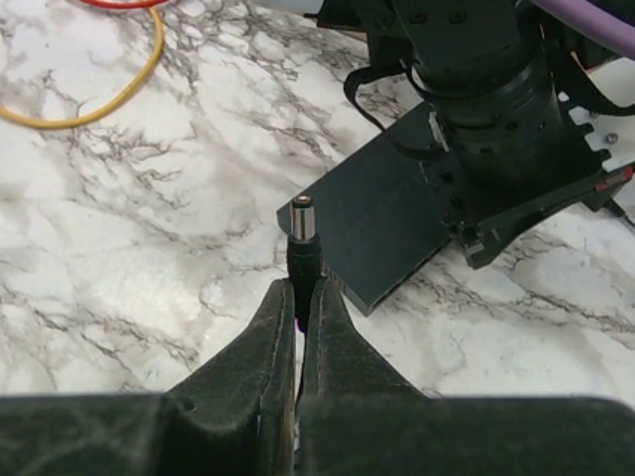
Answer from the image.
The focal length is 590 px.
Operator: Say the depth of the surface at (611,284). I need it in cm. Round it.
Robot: 43 cm
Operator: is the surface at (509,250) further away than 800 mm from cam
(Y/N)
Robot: N
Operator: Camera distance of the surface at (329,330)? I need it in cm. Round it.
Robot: 11 cm
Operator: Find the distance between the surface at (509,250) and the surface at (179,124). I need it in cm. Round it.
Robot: 29 cm
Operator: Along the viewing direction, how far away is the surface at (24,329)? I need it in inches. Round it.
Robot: 17 in
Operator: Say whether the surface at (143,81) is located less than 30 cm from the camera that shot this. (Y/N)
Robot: N
